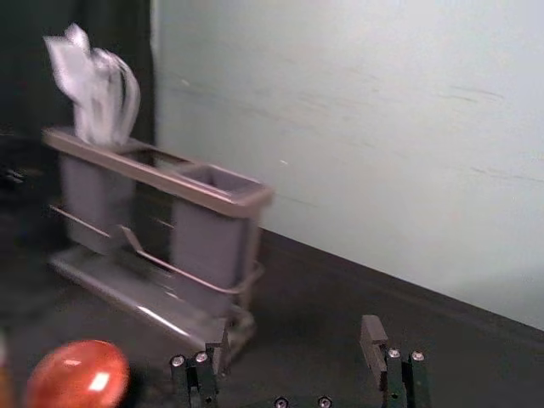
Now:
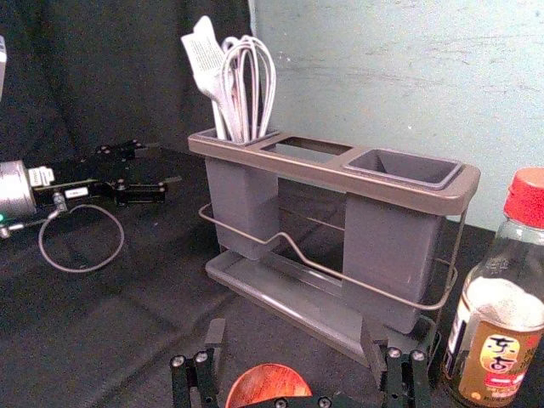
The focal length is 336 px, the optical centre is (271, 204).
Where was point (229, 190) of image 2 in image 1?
[84, 186]
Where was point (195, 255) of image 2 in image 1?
[46, 250]
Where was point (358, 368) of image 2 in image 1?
[178, 350]
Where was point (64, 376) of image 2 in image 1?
out of view
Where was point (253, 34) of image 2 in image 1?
[155, 51]
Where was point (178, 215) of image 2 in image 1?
[37, 211]
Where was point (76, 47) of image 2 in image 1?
out of view
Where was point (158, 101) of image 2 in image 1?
[39, 94]
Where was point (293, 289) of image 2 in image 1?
[138, 285]
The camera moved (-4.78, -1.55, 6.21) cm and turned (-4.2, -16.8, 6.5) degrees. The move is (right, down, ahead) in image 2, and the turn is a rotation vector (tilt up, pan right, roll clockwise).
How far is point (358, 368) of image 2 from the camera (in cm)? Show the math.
Same point in image 1: (178, 350)
Lens distortion: small
With the camera's turn undone = (178, 350) rotated by (4.2, 16.8, -6.5) degrees = (294, 321)
Disparity in x = 294 - 358 = -64 px
Pixels from centre = 294 - 271 = 23 px
Depth = (focal length · move right - pixels from centre · move ahead) / disparity = (336 · (-4.78) - 23 · 6.21) / (-64) = (-1606.08 - 142.83) / (-64) = -1748.91 / (-64) = 27.3 cm
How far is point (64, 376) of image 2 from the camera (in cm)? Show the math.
Same point in image 1: out of view, so can't triangulate
Depth by eye ≈ 28.2 cm
